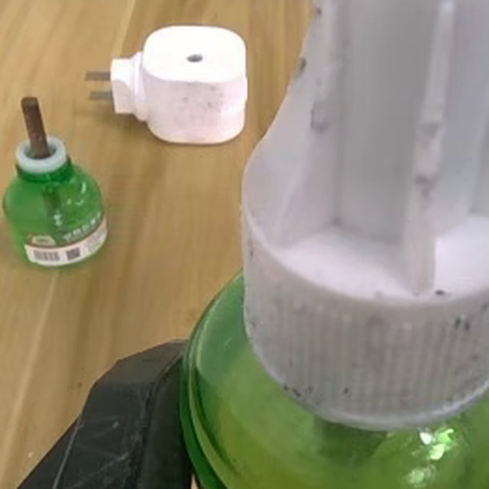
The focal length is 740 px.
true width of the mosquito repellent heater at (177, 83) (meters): 0.08
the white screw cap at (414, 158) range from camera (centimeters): 6
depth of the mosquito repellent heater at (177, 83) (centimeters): 38
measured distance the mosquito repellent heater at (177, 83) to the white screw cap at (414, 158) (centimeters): 35
